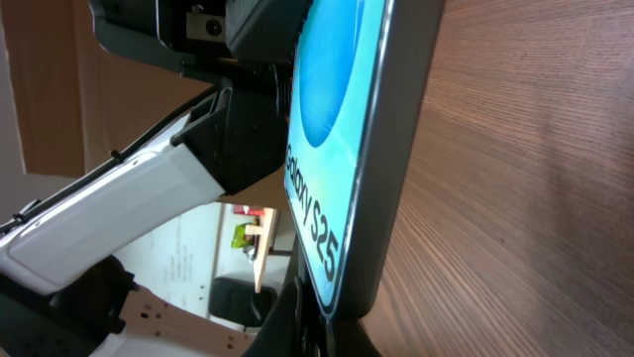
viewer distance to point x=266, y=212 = 230.5 cm
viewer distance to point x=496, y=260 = 27.7 cm
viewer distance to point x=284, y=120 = 21.0 cm
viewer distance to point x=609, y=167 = 20.6 cm
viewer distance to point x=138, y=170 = 21.8 cm
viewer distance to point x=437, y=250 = 35.5 cm
